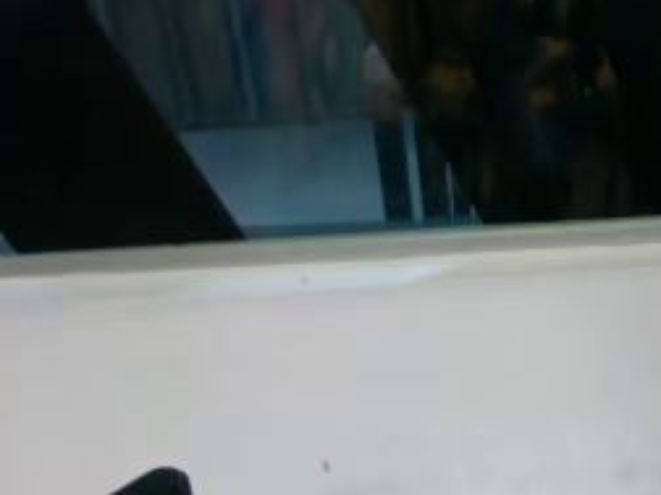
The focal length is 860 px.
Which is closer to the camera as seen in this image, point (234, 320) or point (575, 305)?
point (575, 305)

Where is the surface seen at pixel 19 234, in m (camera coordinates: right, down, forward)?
(-0.266, -0.013, 0.833)

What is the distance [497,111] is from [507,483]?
0.34 metres

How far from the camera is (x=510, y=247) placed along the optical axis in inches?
27.64

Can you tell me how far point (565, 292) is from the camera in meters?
0.69

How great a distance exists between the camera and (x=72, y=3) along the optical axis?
734 mm

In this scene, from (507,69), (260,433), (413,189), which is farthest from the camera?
(260,433)

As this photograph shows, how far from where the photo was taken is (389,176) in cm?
73.7

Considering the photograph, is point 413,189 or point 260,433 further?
point 260,433

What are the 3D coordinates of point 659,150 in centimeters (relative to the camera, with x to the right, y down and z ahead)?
(27.5, -8.2, 67.8)

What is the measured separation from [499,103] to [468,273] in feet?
0.47

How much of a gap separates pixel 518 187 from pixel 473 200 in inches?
1.59

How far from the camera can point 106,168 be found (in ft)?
2.59

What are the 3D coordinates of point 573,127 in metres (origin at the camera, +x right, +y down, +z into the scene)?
(0.201, -0.101, 0.686)

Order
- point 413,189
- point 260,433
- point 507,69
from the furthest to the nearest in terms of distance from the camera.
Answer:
point 260,433
point 413,189
point 507,69

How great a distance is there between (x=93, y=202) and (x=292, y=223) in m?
0.17

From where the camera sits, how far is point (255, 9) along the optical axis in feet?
2.31

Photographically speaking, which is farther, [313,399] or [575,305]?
[313,399]

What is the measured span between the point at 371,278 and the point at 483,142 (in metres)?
0.15

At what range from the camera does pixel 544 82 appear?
676 mm

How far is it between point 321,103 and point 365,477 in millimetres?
348

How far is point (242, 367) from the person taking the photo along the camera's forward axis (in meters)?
0.79

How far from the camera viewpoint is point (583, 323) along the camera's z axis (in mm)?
700
